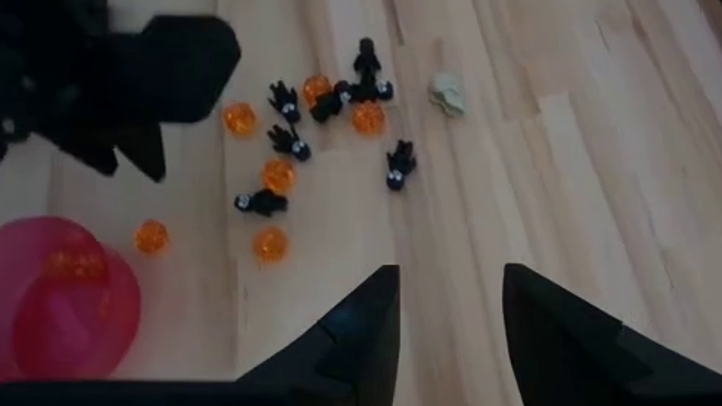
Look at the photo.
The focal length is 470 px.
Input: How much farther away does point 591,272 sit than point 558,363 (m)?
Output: 0.215 m.
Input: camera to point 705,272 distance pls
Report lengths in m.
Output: 0.276 m.
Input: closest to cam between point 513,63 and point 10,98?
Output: Point 10,98.
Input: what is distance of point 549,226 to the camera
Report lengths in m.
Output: 0.303 m.
